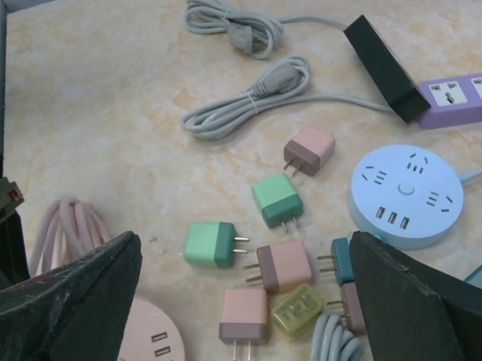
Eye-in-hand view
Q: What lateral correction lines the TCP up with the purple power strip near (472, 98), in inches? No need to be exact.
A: 10 in right
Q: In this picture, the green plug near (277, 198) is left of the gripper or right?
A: Right
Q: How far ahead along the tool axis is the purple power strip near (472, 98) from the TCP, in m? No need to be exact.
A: 0.27 m
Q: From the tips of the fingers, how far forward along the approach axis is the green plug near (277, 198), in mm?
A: 162 mm
